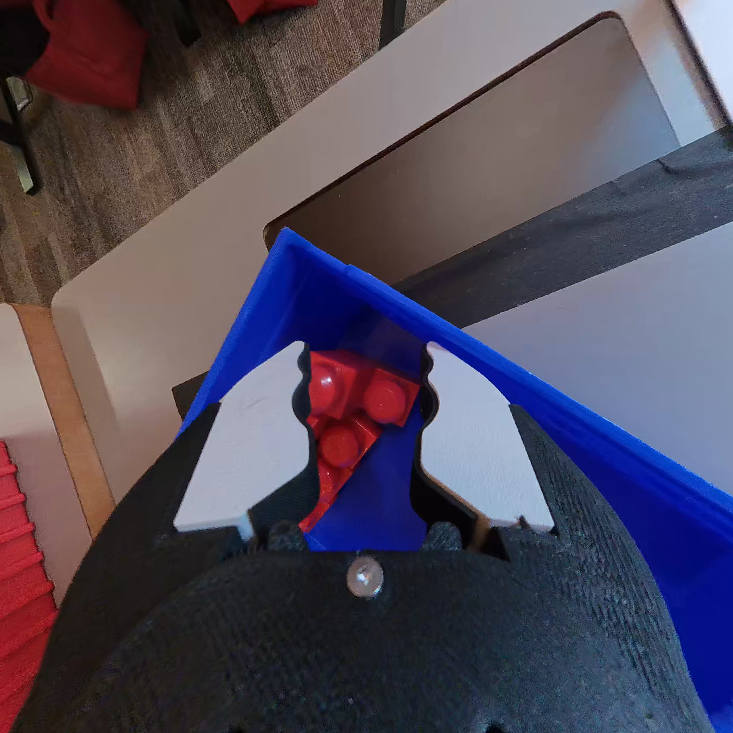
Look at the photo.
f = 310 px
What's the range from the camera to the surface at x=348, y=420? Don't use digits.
Twenty-one centimetres.
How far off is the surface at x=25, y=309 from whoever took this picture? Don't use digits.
Thirty-two centimetres.
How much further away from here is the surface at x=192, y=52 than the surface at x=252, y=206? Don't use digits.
Eighty-seven centimetres.
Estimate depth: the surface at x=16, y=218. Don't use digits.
One hundred forty-nine centimetres.
